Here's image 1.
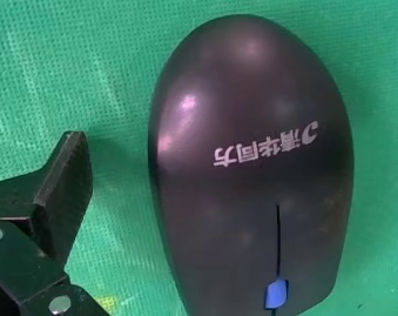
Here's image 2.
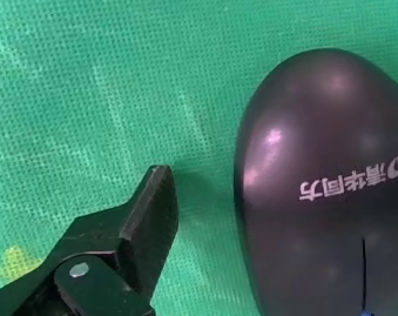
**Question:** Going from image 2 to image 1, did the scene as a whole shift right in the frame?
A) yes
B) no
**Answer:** B)

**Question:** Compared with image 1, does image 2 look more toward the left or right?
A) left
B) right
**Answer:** A)

